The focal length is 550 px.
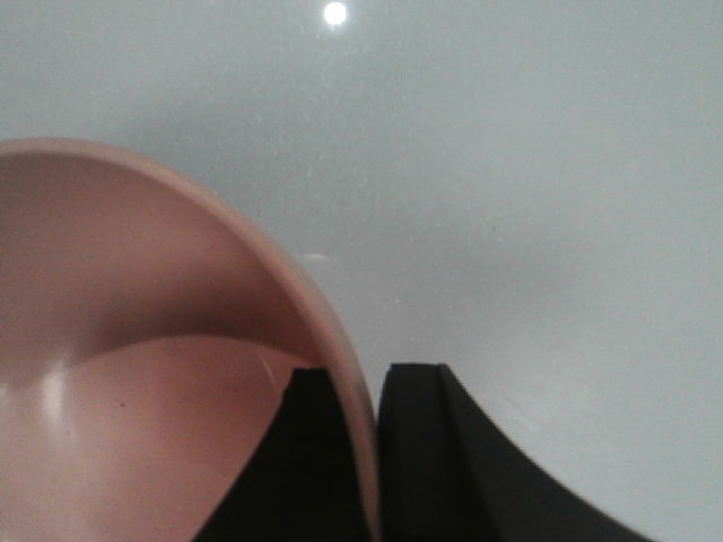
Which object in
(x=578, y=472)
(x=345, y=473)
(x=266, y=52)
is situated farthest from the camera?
(x=266, y=52)

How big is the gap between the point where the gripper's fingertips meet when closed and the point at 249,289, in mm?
52

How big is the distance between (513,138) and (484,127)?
1.2 centimetres

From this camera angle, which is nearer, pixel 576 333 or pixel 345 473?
pixel 345 473

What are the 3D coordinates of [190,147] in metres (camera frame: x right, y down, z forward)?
(-0.067, -0.044, 0.222)

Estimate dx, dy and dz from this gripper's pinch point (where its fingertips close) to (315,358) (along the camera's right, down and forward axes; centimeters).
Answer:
(-1.5, -0.4, 4.0)

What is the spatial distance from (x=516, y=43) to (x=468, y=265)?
88mm

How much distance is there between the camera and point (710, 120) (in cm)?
20.4

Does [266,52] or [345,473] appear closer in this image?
[345,473]

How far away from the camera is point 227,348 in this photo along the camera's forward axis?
0.154 m

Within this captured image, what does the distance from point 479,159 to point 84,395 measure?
0.155 metres

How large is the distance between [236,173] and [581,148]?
0.429 feet

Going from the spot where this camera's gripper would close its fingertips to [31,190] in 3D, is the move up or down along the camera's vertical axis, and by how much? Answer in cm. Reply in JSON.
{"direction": "up", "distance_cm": 4.7}

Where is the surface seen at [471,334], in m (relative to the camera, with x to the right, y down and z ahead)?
(0.042, 0.028, 0.206)

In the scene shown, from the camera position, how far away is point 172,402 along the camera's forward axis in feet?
0.510

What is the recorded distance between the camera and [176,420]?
0.155m

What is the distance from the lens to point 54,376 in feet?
0.512

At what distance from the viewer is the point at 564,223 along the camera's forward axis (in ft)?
0.677

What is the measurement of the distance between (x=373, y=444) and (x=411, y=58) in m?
0.166

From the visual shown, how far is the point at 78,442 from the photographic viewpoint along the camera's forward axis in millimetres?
157

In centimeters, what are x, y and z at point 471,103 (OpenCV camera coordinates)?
(4.4, -6.0, 21.5)

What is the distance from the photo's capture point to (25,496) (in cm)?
15.1

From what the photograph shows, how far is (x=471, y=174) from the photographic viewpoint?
211 mm

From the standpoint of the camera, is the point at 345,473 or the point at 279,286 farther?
the point at 279,286

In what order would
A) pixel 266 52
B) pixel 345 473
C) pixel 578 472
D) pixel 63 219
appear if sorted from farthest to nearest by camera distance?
pixel 266 52 → pixel 578 472 → pixel 63 219 → pixel 345 473

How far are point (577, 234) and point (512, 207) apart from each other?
0.083 feet

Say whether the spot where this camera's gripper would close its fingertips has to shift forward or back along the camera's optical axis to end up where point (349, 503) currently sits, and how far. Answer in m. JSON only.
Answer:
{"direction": "back", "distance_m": 0.038}
